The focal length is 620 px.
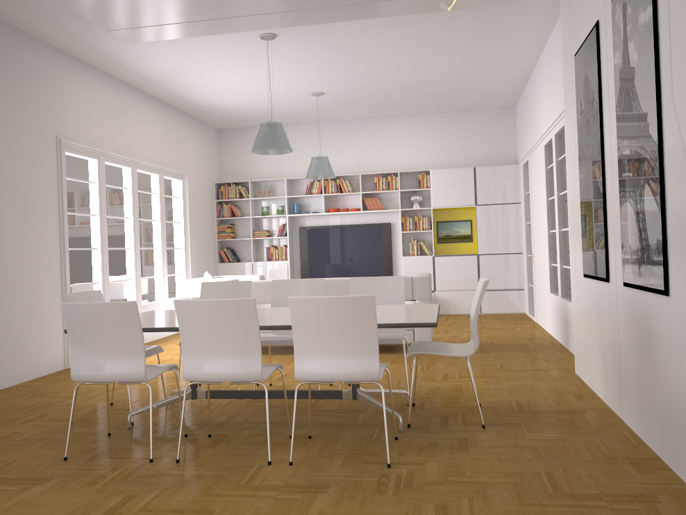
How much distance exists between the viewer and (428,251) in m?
10.5

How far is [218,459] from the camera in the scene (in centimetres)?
353

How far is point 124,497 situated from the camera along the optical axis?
3026mm

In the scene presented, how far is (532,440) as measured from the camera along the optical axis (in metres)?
3.65

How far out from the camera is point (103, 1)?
510cm

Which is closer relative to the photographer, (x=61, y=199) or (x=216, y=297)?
(x=216, y=297)

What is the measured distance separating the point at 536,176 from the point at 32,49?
6328 millimetres

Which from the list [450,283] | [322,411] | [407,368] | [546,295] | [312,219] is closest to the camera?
[322,411]

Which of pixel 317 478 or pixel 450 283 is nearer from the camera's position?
pixel 317 478

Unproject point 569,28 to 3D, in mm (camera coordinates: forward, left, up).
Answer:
(5093, -1886, 1901)

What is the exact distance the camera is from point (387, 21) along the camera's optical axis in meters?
6.31

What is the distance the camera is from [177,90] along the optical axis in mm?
8590

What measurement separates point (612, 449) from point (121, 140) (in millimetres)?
6821

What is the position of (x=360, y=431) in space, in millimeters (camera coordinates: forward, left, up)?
(3961, -113, -1115)

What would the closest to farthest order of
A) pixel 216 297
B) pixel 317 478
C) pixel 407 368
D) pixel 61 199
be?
pixel 317 478 → pixel 216 297 → pixel 407 368 → pixel 61 199

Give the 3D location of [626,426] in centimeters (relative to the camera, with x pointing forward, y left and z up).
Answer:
(386, -177, -105)

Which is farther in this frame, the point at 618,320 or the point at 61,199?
the point at 61,199

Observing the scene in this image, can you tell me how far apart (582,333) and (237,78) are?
17.9ft

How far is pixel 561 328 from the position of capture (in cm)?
703

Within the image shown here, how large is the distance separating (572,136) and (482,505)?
11.3 feet

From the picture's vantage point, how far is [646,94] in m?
3.19

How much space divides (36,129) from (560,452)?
5.76 metres

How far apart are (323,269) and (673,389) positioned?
324 inches
